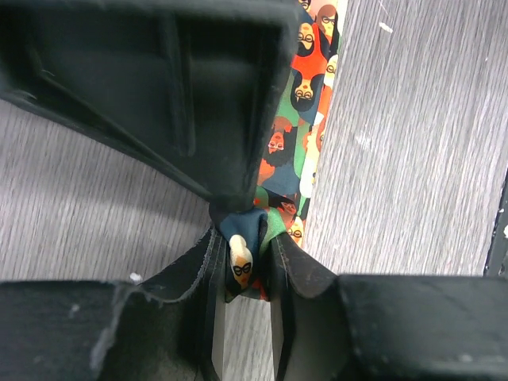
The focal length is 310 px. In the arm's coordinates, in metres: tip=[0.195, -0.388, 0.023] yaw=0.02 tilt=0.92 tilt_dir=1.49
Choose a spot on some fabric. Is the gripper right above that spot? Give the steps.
Fabric: pixel (288, 167)
Where the gripper would land: (247, 230)
Offset right in the image: about 0.018 m
Offset up in the image: about 0.030 m
Image right, in the arm's axes = (cos(yaw), sin(yaw)) = (cos(0.02), sin(0.02)) = (1.000, 0.020)
Image up, in the arm's axes = (-sin(yaw), cos(yaw)) = (-0.020, 1.000)
Move = offset right * image right + offset up * image up = 0.018 * (1.000, 0.020) + 0.030 * (-0.020, 1.000) = (0.017, 0.030) m
New position = tip + move = (0.195, -0.388) + (0.017, 0.030) = (0.212, -0.358) m
Distance to move = sqrt(0.017^2 + 0.030^2) = 0.034 m
Lined up (within 0.02 m)? 0.034 >= 0.02, so no
